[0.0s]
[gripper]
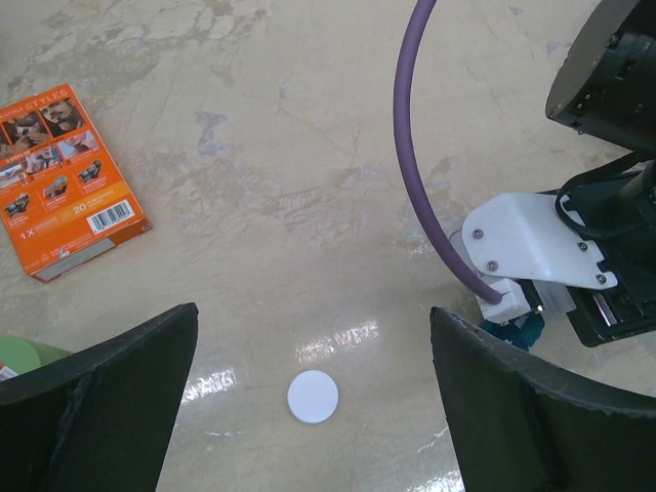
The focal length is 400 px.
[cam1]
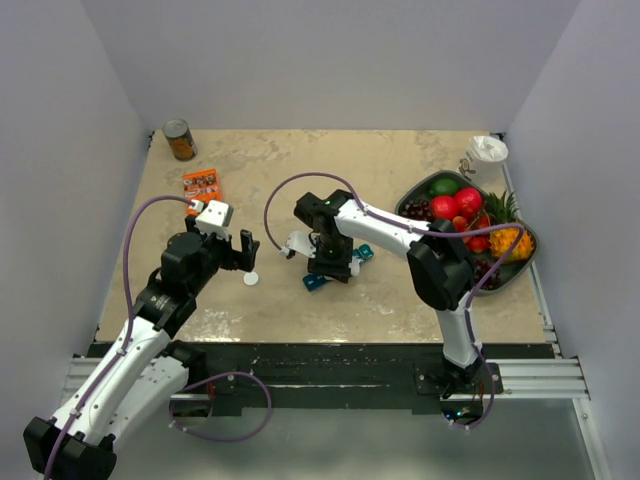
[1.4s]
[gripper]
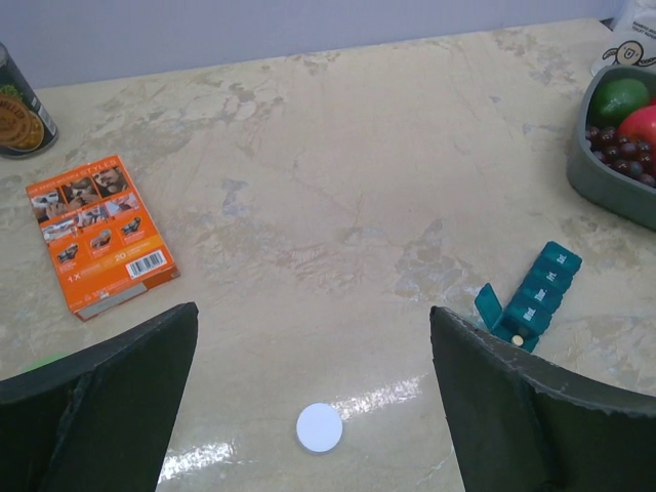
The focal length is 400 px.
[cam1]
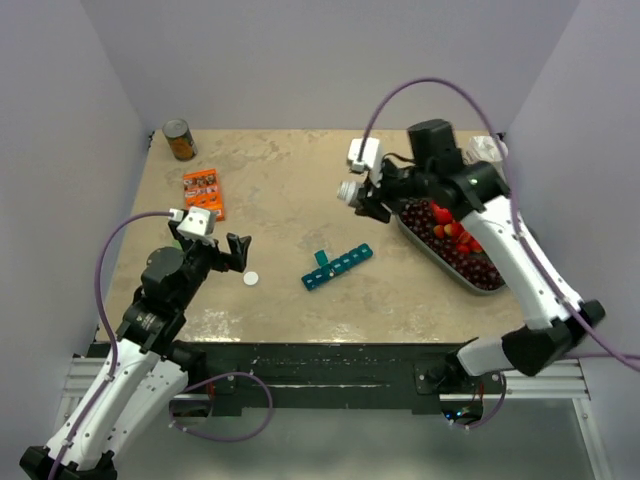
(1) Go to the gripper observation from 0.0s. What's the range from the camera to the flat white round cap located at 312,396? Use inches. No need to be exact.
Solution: 12 inches.
